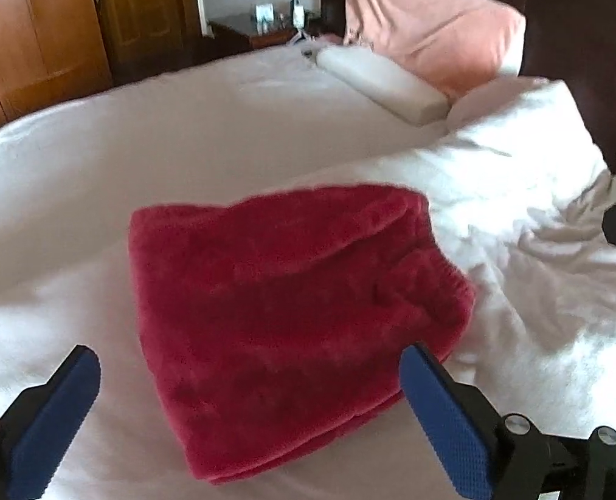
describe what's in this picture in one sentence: A folded red fleece garment lies on a bed with white covers, with gripper fingers at the bottom corners and wooden furniture in the background.
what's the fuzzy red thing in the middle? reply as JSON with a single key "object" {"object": "folded fleece garment, probably pants"}
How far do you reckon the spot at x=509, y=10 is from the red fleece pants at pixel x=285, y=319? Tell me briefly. 94.9 centimeters or so.
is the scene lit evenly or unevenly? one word Unevenly
